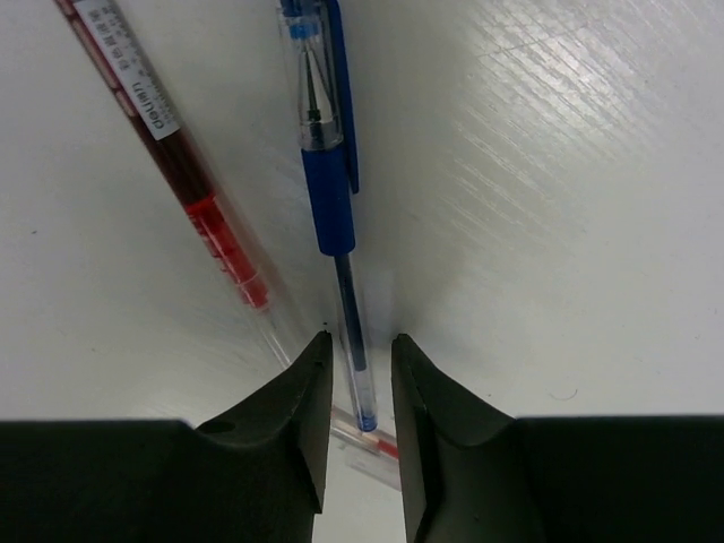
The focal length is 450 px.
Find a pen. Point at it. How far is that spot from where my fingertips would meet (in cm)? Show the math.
Where the fingertips would meet: at (361, 341), depth ≈ 14.9 cm
Pen: at (102, 28), depth ≈ 9.3 cm
Ahead = object depth − fingertip depth = 9.3 − 14.9 = -5.6 cm
Right of the fingertips ≈ -5.4 cm
Down from the fingertips ≈ -7.4 cm
Distance = √(ahead² + right² + down²) = √((-5.6)² + (-5.4)² + (-7.4)²) = 10.7 cm
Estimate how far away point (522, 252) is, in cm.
12.6
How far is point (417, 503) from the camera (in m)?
0.09
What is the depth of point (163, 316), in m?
0.15
